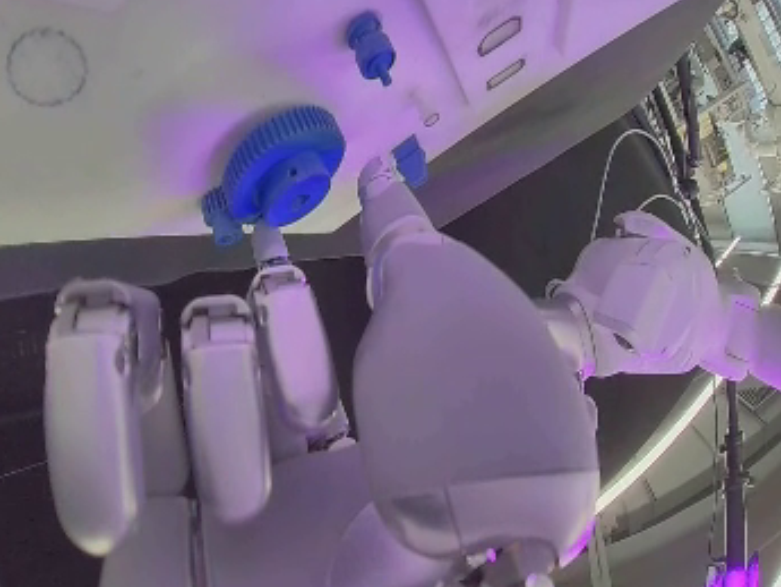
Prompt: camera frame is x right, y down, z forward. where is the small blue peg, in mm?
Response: [4, -61, 96]

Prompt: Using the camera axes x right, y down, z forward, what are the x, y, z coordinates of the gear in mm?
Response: [-34, -34, 127]

